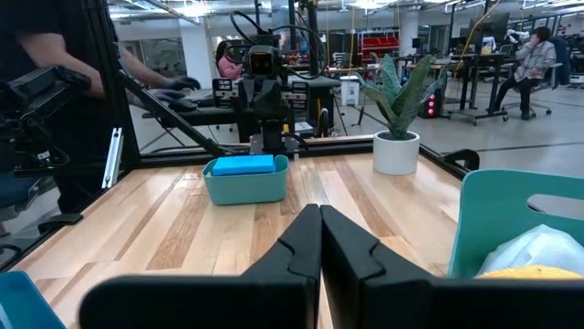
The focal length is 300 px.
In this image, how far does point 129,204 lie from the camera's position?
56.4 centimetres

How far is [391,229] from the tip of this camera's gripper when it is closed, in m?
0.364

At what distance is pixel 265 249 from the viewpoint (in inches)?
16.12

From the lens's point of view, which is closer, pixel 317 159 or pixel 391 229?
pixel 391 229

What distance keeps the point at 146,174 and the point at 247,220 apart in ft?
1.195

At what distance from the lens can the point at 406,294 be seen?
42 millimetres

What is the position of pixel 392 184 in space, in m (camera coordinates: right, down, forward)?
(0.200, 0.035, 0.591)

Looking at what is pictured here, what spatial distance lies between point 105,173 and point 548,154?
3.989 metres

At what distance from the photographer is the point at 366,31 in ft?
15.432

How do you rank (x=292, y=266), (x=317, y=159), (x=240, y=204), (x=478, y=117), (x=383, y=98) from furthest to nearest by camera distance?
1. (x=478, y=117)
2. (x=317, y=159)
3. (x=383, y=98)
4. (x=240, y=204)
5. (x=292, y=266)

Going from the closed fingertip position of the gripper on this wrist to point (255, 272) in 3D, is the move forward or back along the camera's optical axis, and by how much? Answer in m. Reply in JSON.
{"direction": "back", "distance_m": 0.050}

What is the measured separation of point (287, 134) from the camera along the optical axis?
30.49 inches

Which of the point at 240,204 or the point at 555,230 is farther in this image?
the point at 240,204

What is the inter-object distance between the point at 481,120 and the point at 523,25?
143.3 centimetres

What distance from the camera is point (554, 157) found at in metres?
3.057

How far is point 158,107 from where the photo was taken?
2.308 feet

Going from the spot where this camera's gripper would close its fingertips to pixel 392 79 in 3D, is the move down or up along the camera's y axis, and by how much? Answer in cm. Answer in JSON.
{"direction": "up", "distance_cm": 20.0}

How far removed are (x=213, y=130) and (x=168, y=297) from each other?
1269mm

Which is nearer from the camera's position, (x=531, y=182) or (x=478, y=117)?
(x=531, y=182)

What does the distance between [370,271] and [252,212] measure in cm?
46.0

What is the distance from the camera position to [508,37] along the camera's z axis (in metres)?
4.181

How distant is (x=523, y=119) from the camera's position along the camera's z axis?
4.483m

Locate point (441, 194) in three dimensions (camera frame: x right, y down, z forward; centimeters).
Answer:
(27.1, 5.0, 53.8)

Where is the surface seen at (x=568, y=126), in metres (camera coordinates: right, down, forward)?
(3.753, -0.539, 3.997)

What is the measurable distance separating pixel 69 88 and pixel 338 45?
453.0cm

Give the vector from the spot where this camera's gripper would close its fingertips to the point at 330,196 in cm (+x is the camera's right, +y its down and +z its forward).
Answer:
(6.1, 3.7, 44.7)

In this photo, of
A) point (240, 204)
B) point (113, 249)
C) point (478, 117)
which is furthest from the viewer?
point (478, 117)
